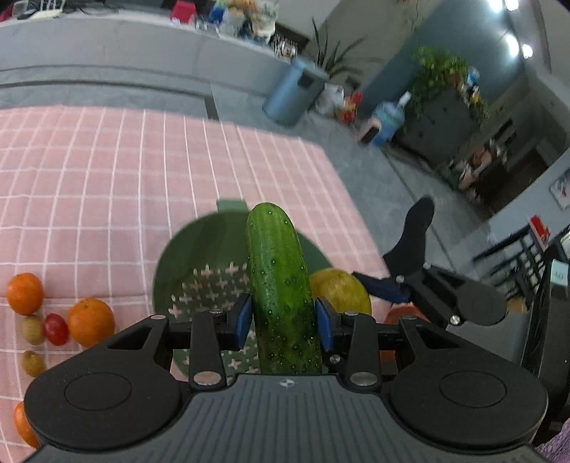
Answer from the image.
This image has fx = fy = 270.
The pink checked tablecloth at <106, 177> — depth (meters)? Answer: 0.277
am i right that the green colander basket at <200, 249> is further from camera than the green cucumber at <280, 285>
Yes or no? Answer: yes
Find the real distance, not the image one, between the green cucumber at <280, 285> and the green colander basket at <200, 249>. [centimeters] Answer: 13.9
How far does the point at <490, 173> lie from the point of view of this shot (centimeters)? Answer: 365.0
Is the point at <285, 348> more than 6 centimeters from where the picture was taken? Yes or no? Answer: yes
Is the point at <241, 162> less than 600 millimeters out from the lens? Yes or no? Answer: yes
